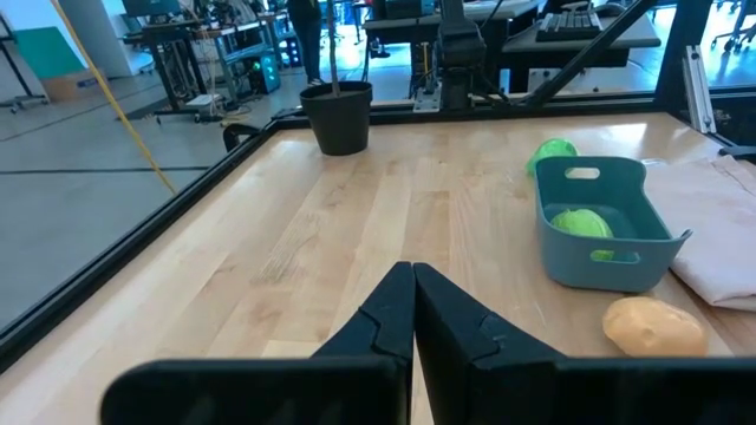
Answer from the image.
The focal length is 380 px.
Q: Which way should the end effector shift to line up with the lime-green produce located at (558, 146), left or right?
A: The lime-green produce located at (558, 146)? right.
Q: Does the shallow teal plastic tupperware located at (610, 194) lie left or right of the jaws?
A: I'd say right.
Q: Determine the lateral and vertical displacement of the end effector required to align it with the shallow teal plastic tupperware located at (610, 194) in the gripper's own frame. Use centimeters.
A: The alignment correction needed for the shallow teal plastic tupperware located at (610, 194) in the gripper frame is 23.1 centimeters right and 6.0 centimeters down.
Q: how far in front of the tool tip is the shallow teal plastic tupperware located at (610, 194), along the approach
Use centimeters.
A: The shallow teal plastic tupperware located at (610, 194): 29.1 centimeters.
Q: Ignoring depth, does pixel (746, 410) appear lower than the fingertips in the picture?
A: Yes.
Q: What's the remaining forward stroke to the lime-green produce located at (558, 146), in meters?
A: Around 0.375 meters forward.
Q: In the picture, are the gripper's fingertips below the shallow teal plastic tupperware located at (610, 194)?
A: Yes.
